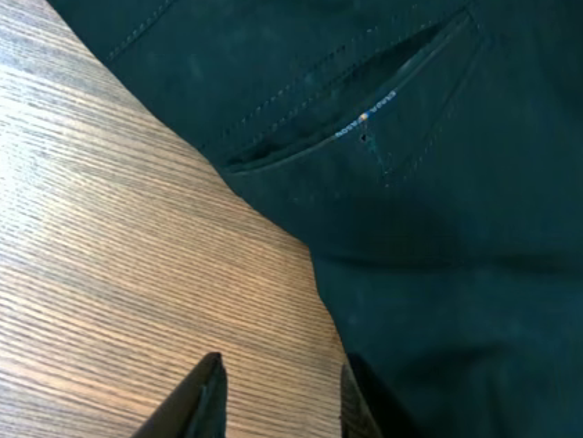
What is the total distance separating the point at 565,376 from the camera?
0.765 ft

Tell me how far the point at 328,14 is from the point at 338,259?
106 millimetres

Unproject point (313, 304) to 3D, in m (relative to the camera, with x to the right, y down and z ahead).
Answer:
(0.011, 0.043, 0.228)

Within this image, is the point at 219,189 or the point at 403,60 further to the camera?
the point at 219,189

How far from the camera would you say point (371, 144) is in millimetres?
153

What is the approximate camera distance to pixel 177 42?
0.465 feet

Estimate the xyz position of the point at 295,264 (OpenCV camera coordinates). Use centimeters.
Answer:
(0.2, 2.3, 22.6)

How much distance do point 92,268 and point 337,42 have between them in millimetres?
144

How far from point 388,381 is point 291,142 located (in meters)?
0.136

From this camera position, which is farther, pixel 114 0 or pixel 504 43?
pixel 504 43

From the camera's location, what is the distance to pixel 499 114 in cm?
17.0

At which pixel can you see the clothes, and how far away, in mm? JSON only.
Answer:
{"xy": [468, 173], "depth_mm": 167}

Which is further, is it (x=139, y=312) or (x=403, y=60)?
(x=139, y=312)

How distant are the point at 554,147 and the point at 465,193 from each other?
47mm

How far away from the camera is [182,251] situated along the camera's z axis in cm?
21.3

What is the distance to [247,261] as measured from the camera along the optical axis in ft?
0.724

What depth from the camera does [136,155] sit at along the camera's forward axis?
20.8 centimetres

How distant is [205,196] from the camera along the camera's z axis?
0.709 feet
